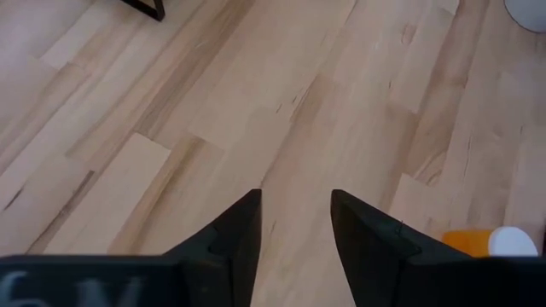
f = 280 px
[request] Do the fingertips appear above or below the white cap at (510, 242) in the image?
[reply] above
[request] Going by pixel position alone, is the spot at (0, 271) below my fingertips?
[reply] yes
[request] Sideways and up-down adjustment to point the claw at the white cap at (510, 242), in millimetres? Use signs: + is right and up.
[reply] [203, -103]
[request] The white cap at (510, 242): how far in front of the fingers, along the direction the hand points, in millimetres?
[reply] 110
